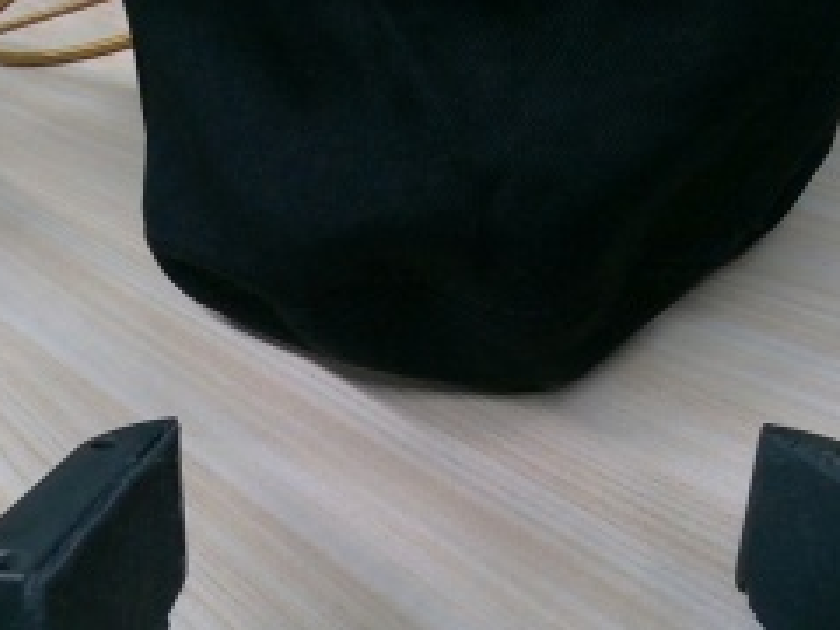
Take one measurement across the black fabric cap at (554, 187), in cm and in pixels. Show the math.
Real size ≈ 15.8 cm
Opposite edges: (145, 187), (803, 187)
Apparent size = 803 − 145 = 658 px
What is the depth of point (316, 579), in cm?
15.2
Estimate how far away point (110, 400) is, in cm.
19.7
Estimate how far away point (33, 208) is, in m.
0.271
